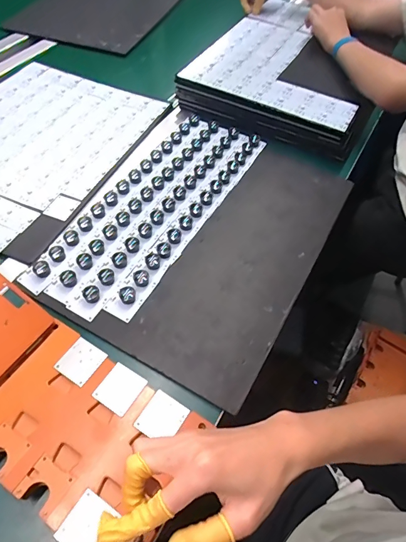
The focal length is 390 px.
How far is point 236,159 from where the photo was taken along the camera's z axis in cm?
71.9

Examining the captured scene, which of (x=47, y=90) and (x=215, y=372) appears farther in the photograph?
(x=47, y=90)

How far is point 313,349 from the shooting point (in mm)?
1071

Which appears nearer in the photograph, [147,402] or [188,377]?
[147,402]

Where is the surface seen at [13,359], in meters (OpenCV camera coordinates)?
(-0.219, 0.103, 0.447)

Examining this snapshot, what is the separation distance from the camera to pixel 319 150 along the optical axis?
747mm

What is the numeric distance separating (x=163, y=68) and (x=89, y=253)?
1.256m

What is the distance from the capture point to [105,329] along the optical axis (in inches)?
20.46

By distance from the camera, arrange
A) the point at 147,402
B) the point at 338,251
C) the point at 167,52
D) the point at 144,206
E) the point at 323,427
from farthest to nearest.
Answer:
the point at 167,52
the point at 338,251
the point at 144,206
the point at 147,402
the point at 323,427

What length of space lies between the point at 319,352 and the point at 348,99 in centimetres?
65.1

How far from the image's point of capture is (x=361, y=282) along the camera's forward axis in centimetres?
147.7

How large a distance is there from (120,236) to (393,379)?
2.652 ft

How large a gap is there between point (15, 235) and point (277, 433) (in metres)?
0.491

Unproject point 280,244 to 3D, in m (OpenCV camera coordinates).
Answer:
(0.125, -0.042, 0.622)

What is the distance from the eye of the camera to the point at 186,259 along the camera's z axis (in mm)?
598

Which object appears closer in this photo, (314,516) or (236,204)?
(314,516)

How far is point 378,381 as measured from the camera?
3.264 ft

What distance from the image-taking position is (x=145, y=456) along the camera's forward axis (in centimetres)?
30.2

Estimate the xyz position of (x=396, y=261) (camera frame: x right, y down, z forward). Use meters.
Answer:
(0.487, -0.023, 0.972)

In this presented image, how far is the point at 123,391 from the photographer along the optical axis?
0.444 meters

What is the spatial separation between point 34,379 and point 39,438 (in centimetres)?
6.6

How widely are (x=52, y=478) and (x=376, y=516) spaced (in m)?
0.390

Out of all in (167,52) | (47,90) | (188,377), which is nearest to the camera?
(188,377)
